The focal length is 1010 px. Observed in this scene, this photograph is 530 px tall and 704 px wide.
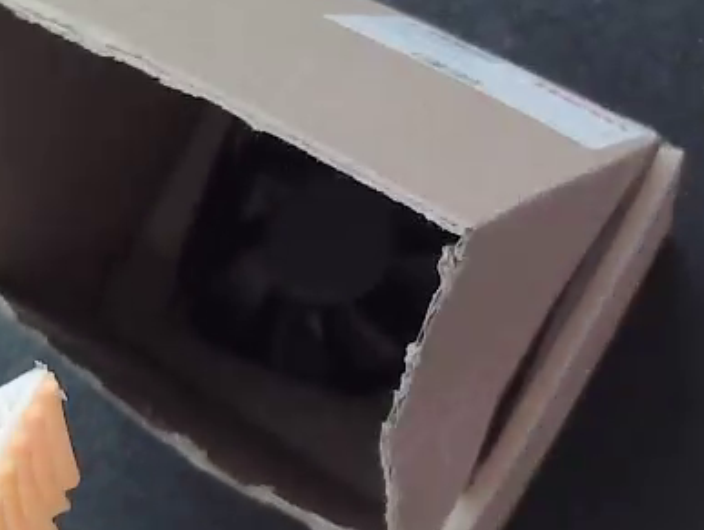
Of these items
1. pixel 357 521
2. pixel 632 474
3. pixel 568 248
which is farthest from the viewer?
pixel 632 474

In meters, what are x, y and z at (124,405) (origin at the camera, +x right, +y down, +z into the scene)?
(-0.062, 0.038, 0.261)

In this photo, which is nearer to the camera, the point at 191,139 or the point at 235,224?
the point at 235,224

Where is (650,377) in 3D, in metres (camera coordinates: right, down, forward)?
(0.094, 0.036, 0.307)

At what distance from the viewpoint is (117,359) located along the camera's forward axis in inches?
12.43

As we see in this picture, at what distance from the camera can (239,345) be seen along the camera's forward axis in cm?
33.2

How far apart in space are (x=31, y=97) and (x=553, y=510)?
0.205 meters

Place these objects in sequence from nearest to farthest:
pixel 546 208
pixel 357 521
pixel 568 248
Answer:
pixel 546 208 < pixel 568 248 < pixel 357 521

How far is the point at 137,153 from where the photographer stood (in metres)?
0.339

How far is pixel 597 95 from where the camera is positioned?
12.89 inches

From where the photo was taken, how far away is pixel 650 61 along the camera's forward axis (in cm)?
32.5

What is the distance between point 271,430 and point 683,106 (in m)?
0.176

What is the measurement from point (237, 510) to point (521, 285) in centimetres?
18.4

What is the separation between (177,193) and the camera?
1.186 feet

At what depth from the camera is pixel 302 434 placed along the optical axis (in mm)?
332

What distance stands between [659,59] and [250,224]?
14.8 centimetres

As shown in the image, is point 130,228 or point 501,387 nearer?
point 501,387

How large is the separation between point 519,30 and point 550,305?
15.0 centimetres

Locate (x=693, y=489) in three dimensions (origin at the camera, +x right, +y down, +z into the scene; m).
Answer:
(0.107, 0.072, 0.297)

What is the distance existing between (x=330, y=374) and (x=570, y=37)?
140 millimetres

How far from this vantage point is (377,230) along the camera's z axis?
0.305 m

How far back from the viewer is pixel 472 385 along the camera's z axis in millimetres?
191

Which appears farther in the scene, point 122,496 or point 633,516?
point 122,496
